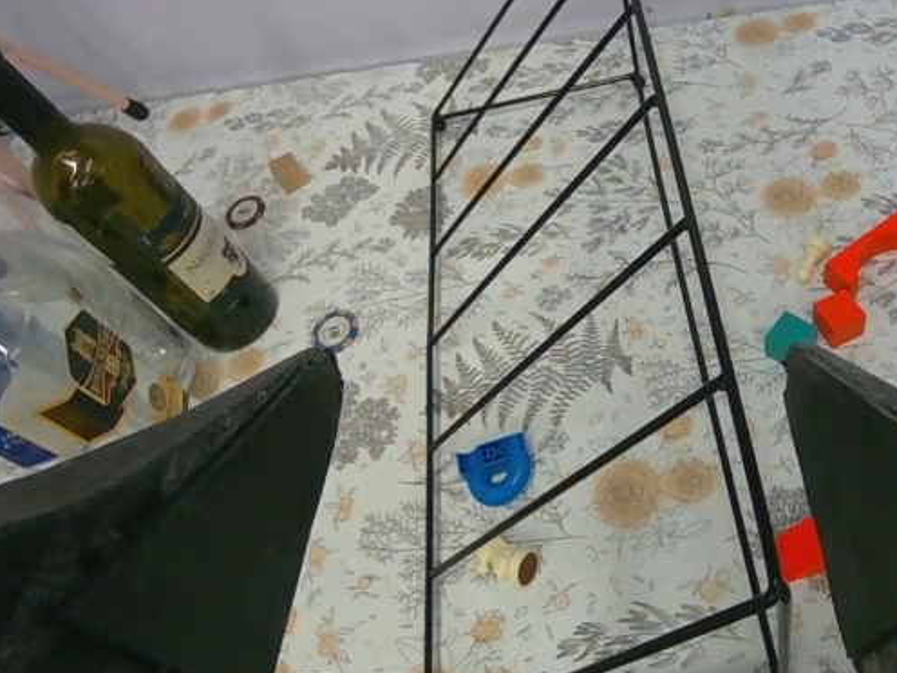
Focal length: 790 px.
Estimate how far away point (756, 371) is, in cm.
53.3
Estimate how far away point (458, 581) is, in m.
0.495
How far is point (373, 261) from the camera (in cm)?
67.0
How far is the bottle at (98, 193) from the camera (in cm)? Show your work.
True size ~ 6.9 cm
Endpoints: (70, 226), (142, 145)
Size in pixels = sqrt((142 - 70)**2 + (226 - 145)**2) = 108 px
Distance = focal length * true size / size in pixels = 790 * 6.9 / 108 = 50.5 cm
